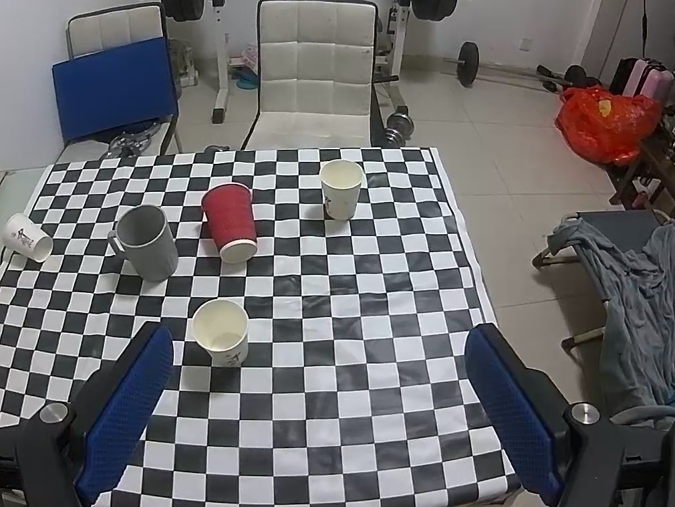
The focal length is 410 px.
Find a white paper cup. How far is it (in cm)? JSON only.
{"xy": [218, 324], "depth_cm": 51.9}
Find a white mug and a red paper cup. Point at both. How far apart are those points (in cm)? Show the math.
White mug: at (21, 236), depth ≈ 61.5 cm
Red paper cup: at (226, 206), depth ≈ 65.4 cm
Difference across the image ≈ 39.9 cm
Depth difference = 65.4 - 61.5 = 3.9 cm
Total distance = √(difference across the image² + depth difference²) = √(39.9² + 3.9²) = 40.1 cm
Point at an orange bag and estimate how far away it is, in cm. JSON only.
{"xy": [605, 128], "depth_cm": 185.4}
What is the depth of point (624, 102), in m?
1.846
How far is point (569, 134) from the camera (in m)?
2.149
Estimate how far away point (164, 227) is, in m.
0.587
